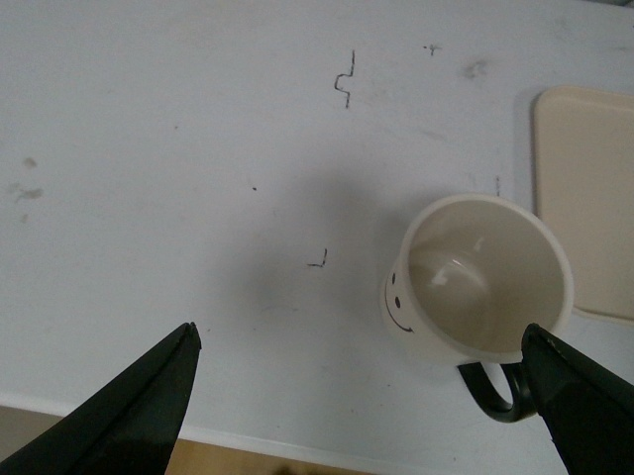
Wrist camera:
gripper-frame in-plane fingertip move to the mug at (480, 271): 11.4 centimeters to the right and 9.7 centimeters down.
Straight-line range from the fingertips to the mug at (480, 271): 22.4 centimeters.
